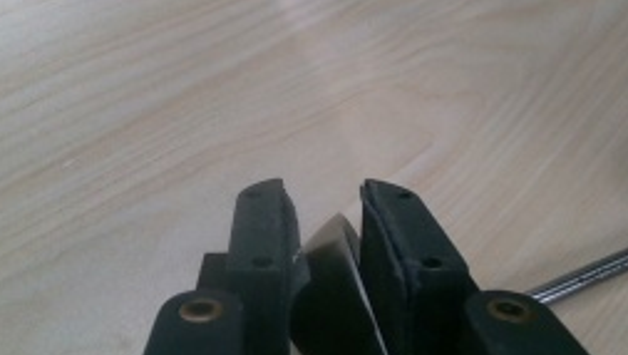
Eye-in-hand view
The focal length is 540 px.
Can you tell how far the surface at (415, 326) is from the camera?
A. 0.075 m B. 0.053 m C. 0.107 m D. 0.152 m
A
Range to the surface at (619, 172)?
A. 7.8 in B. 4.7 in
A
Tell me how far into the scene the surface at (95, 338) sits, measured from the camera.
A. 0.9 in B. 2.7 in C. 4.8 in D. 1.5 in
C
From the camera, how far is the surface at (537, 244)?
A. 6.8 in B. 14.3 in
A
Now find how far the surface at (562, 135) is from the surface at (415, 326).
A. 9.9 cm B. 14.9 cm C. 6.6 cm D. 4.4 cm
B
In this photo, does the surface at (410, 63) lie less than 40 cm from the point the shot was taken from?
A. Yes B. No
A
